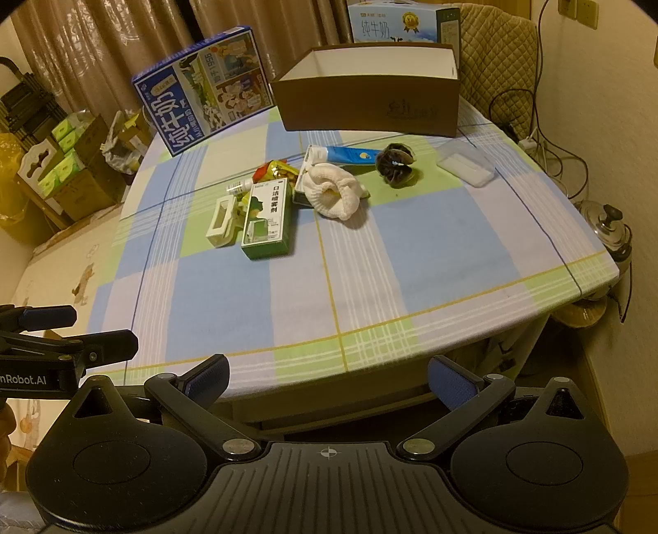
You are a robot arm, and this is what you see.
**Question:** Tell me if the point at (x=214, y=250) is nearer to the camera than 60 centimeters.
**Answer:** Yes

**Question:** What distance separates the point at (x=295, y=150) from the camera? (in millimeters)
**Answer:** 534

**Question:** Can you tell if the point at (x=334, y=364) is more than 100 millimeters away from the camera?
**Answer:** Yes

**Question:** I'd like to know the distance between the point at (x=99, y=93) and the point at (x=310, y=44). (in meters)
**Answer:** 1.305

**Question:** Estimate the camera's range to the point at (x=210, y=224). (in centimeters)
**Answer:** 42.2

